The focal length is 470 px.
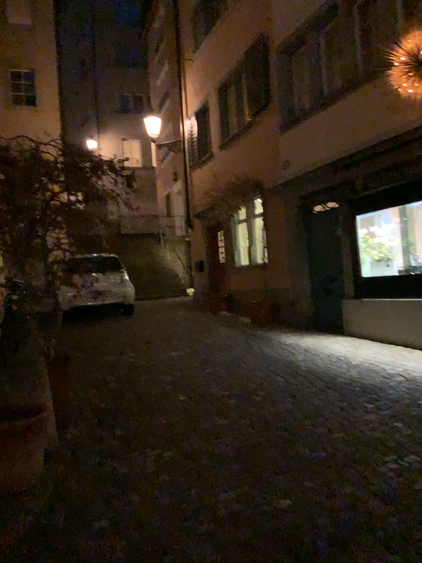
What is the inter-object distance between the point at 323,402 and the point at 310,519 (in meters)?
1.81

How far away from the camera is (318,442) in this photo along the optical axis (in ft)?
10.8

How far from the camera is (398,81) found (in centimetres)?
455

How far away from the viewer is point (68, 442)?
355 cm

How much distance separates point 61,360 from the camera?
3.82 metres

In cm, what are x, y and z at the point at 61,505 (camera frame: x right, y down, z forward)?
(-84, 130, 263)

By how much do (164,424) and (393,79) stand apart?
392 centimetres

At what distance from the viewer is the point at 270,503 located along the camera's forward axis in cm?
251

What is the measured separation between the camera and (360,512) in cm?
237

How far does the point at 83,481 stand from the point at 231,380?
2.30m

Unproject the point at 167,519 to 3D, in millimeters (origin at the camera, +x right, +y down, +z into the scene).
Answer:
(-228, 1288, 2471)

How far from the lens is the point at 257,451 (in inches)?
126

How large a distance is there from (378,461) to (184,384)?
247 centimetres

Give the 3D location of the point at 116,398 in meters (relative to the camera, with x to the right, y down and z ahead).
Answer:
(-0.95, 1.24, 4.72)

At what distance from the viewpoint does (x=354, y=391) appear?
431 centimetres

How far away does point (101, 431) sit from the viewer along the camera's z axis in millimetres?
3816
